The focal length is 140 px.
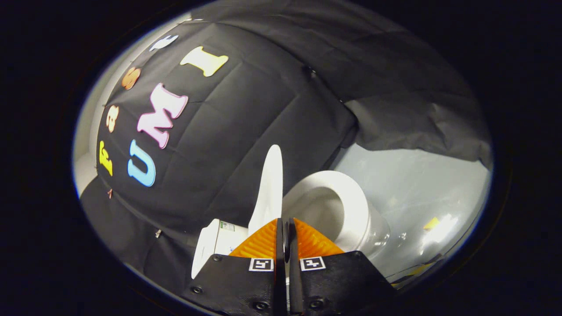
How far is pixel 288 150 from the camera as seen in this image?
0.892m

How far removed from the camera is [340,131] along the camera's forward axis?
0.964m

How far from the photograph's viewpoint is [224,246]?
414 mm

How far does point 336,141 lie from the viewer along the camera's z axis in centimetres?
99.5

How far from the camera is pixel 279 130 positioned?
2.669 ft

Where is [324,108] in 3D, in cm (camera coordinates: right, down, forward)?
(25.6, -38.9, 84.1)

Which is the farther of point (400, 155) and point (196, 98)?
point (196, 98)

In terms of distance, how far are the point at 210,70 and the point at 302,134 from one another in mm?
727

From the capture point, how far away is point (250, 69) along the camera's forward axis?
0.603m

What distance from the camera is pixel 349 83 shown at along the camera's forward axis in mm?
592

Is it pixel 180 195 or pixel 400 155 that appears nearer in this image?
pixel 400 155

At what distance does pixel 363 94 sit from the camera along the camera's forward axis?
597 millimetres

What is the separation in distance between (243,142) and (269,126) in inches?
7.36

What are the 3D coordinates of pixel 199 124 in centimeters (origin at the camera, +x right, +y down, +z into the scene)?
(-47.4, -23.1, 65.7)

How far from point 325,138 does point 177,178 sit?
3.508 feet

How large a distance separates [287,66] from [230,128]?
53.6 centimetres

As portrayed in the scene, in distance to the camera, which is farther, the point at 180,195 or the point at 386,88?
the point at 180,195
